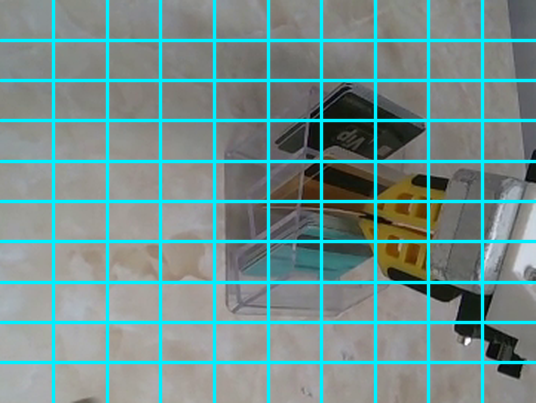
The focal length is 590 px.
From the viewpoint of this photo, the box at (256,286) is 34.7 cm away.
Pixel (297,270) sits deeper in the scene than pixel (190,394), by 4.7 cm.
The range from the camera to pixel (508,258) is 20.3 cm.
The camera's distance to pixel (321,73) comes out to 44.2 cm.
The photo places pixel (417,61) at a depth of 57.5 cm.
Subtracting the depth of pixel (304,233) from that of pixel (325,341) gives 8.0 cm.
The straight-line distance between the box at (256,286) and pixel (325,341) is 7.8 cm.
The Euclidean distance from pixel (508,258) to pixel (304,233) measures 12.6 cm.
